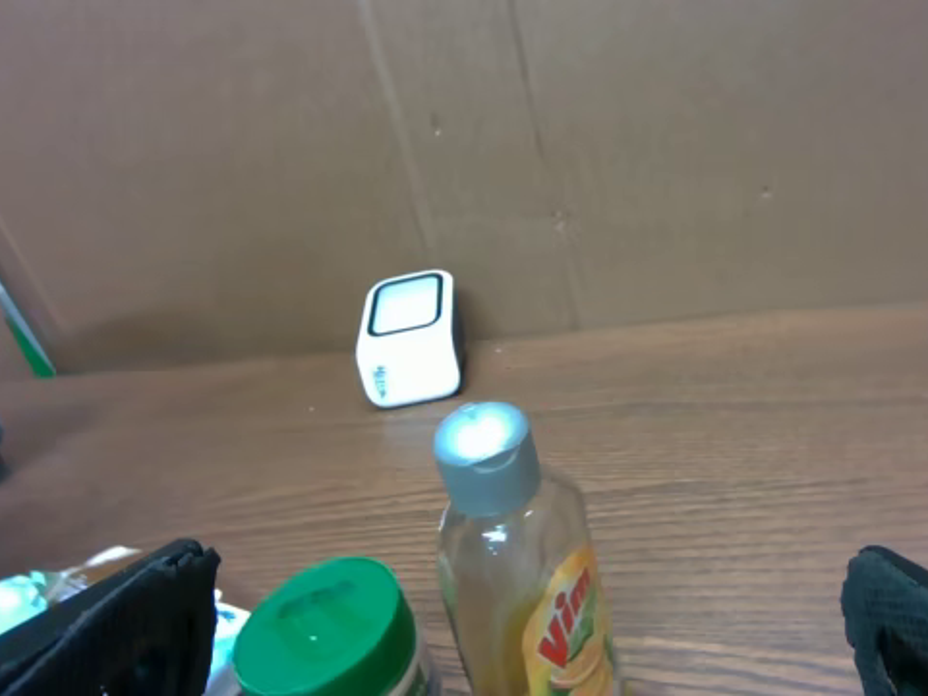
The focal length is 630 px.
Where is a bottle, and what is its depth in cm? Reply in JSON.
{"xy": [519, 567], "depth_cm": 19.5}
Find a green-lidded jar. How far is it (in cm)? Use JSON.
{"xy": [329, 640], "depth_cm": 23.4}
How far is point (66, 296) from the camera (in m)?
0.870
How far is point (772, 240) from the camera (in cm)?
57.1
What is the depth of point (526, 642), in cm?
20.2
